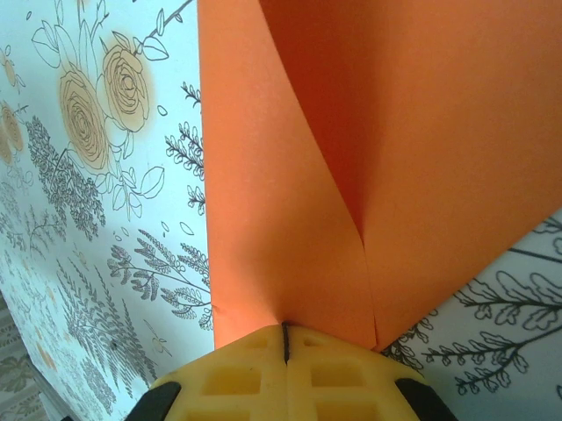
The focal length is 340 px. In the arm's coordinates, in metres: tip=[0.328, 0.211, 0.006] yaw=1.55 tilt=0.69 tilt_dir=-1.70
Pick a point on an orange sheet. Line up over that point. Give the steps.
Orange sheet: pixel (383, 145)
Spot straight below the gripper: (289, 338)
Gap right in the image ≈ 0.023 m
Gap up in the image ≈ 0.055 m
Image right, in the arm's axes = (cos(yaw), sin(yaw)) = (cos(1.55), sin(1.55)) = (0.021, 1.000)
Image up, in the arm's axes = (-sin(yaw), cos(yaw)) = (-1.000, 0.021)
Move = gap right × image right + gap up × image up = 0.023 × (0.021, 1.000) + 0.055 × (-1.000, 0.021) = (-0.055, 0.024) m
New position = tip + move = (0.328, 0.211) + (-0.055, 0.024) = (0.273, 0.235) m
Length of the move = √((-0.055)² + 0.024²) = 0.060 m
Already lined up (within 0.02 m)? 0.060 ≥ 0.02, so no
